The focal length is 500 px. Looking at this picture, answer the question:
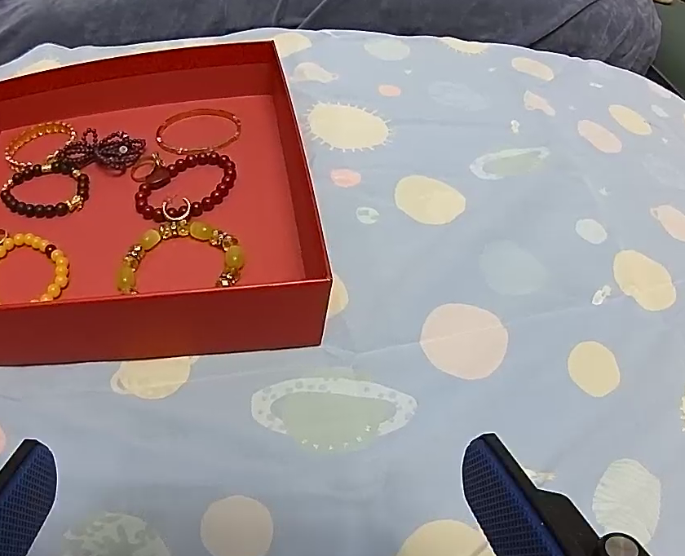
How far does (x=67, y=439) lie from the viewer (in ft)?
0.645

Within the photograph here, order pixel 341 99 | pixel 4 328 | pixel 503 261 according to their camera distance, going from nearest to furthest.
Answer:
pixel 4 328
pixel 503 261
pixel 341 99

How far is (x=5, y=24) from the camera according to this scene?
27.78 inches

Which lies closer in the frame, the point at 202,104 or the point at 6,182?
the point at 6,182

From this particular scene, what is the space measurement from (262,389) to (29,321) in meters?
0.110

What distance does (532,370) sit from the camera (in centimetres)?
24.6

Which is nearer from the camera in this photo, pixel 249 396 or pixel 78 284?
pixel 249 396

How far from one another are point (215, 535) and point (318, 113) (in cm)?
30.2

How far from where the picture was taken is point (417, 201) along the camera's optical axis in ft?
1.047

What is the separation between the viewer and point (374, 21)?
0.858 m

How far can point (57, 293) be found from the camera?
24.2 centimetres

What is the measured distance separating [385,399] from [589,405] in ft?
0.362

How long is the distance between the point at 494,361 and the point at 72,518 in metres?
0.212

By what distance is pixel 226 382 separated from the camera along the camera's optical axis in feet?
0.740

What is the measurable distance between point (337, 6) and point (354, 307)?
761 mm

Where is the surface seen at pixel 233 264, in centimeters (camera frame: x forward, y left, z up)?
(26.3, 5.7, 0.7)

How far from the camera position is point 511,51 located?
1.656 ft

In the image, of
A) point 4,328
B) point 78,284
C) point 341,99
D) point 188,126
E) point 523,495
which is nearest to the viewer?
point 523,495

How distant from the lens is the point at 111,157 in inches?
12.46

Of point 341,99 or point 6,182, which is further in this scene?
point 341,99

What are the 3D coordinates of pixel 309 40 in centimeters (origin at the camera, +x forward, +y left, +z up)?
(45.9, 2.5, 23.3)

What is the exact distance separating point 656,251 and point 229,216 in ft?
0.984

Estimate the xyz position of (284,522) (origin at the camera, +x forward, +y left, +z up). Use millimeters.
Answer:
(188, 21, -99)
